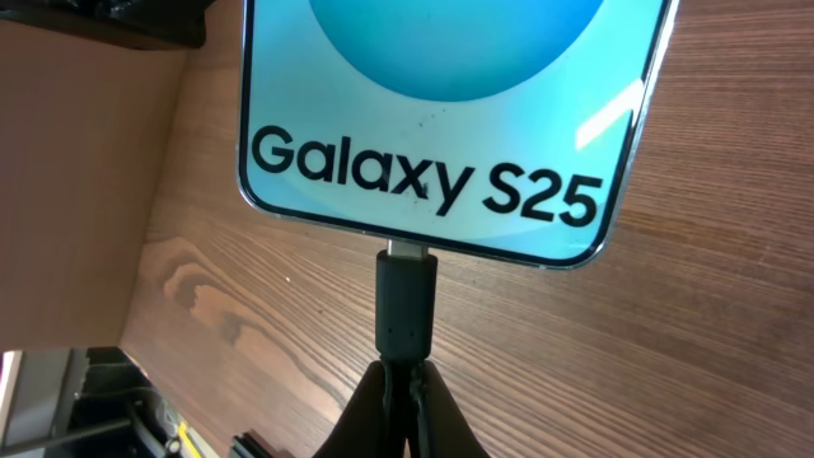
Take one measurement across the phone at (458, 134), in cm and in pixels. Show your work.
True size ≈ 6.3 cm
Opposite edges: (239, 134), (640, 134)
Size in the image = 640 - 239 = 401 px
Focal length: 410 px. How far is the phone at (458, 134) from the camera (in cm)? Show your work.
Distance = focal length * true size / size in the image = 410 * 6.3 / 401 = 6.4 cm
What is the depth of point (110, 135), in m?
0.658
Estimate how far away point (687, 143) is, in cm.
28.0
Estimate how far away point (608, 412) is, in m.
0.286
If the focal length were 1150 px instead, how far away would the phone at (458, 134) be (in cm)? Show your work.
Distance = focal length * true size / size in the image = 1150 * 6.3 / 401 = 18.1 cm
